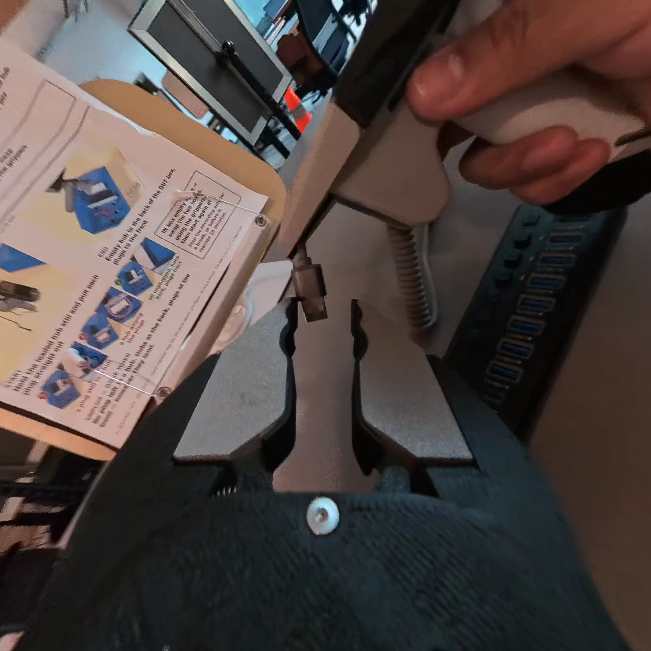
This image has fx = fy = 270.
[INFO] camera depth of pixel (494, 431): 69 millimeters
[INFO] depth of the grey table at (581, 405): 133 millimeters
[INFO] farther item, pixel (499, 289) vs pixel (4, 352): Pixel (4, 352)
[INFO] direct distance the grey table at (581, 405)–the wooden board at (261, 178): 335 millimeters
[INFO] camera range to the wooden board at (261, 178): 309 millimeters
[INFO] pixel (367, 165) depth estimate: 110 millimeters
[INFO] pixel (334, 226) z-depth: 364 millimeters
